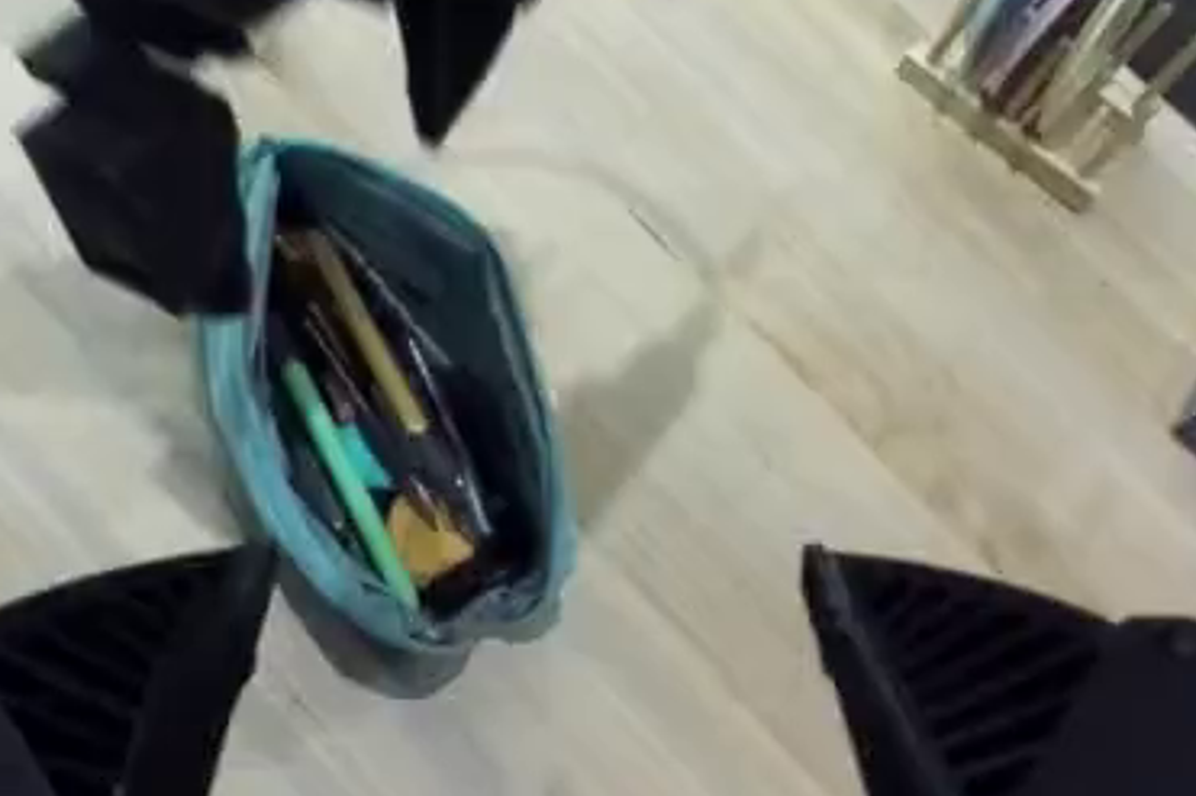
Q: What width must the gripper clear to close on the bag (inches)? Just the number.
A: 4.6
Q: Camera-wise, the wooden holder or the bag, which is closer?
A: bag
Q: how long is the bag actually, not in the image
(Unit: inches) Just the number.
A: 8.0
